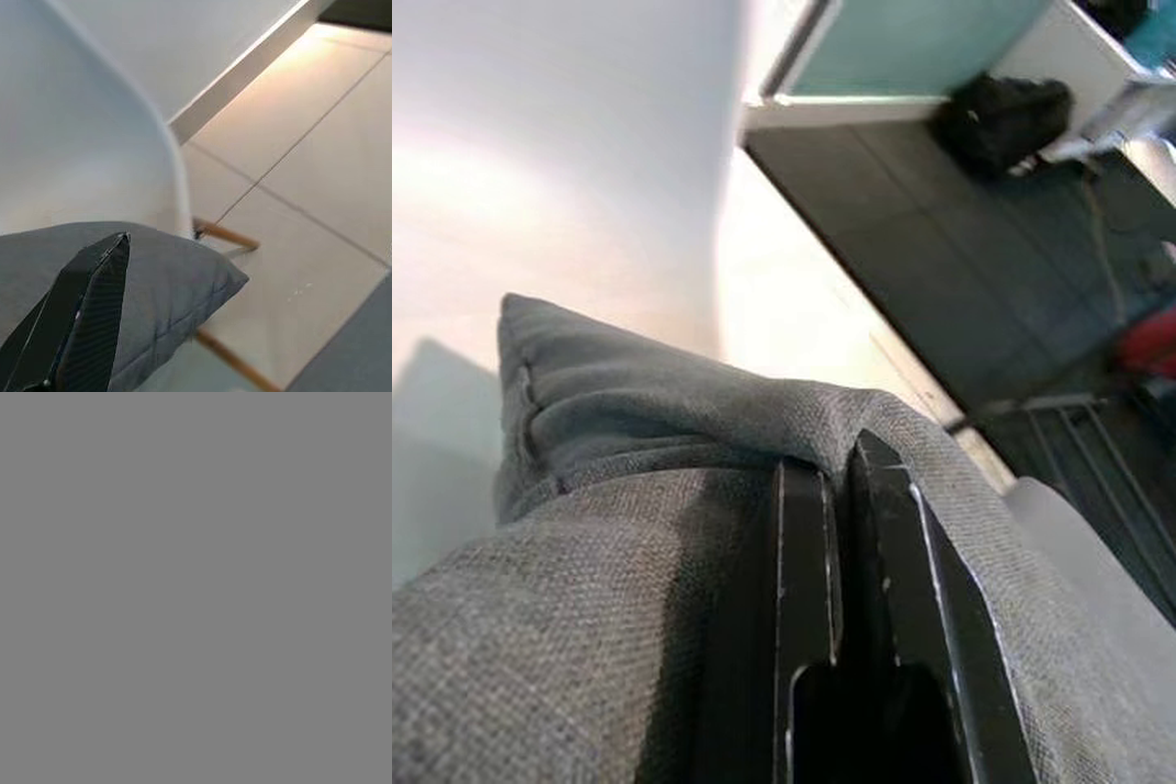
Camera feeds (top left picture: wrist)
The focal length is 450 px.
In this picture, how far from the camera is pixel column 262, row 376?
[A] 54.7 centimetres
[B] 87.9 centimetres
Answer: B
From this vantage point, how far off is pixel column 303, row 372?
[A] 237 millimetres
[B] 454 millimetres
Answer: B
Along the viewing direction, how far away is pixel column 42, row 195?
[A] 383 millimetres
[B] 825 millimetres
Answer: B
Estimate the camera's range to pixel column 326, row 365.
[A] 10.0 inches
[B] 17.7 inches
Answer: B
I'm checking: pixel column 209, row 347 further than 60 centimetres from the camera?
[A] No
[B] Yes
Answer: B
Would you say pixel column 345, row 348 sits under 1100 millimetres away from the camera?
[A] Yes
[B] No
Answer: A
